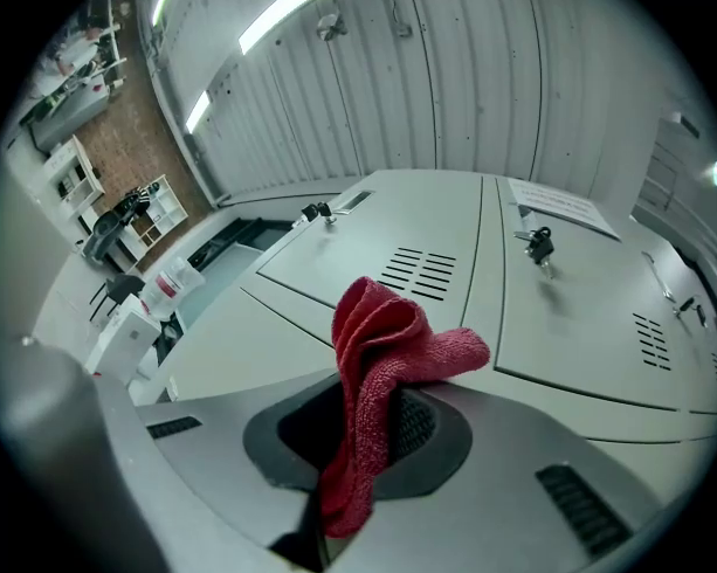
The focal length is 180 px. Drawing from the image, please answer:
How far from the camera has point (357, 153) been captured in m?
1.40

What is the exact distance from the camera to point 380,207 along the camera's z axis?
0.914 feet

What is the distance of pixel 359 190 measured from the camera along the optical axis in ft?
1.20

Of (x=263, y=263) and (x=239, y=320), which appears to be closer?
(x=239, y=320)

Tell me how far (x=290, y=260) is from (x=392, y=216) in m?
0.16

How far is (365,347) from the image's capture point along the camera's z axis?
3.21 inches

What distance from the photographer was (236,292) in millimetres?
214

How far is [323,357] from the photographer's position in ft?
0.43

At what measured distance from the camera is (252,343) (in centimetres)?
15.4

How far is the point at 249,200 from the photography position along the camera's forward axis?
2.50 m

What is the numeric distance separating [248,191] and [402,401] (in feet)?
12.65

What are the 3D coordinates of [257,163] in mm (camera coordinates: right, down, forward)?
(-1516, -1831, 2094)

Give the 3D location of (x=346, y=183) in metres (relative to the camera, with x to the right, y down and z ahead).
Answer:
(-0.121, -1.037, 1.604)

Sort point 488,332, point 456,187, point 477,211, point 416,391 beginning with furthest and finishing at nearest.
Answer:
point 456,187, point 477,211, point 488,332, point 416,391

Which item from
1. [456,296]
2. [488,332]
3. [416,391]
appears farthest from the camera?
[456,296]

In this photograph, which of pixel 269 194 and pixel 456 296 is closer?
pixel 456 296

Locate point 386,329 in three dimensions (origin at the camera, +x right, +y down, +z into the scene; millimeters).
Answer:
(13, 20, 81)

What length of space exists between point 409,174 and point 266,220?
292.5 centimetres

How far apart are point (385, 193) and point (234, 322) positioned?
1.080ft

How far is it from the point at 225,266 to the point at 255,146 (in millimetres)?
1718

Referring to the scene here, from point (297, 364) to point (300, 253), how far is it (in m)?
0.16

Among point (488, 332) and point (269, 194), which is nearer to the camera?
point (488, 332)

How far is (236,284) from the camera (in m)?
0.23
